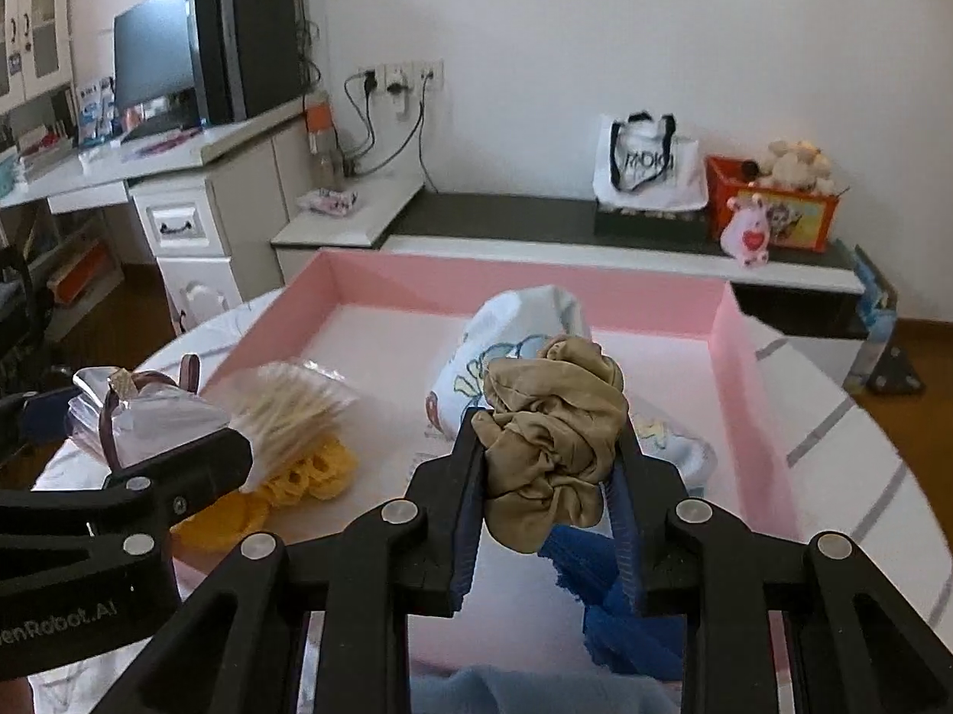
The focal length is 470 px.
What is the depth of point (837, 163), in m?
1.264
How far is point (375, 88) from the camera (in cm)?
122.1
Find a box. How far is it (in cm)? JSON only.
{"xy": [800, 217], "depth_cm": 102.4}
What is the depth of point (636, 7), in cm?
109.1
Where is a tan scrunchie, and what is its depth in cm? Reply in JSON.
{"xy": [549, 434], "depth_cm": 10.1}
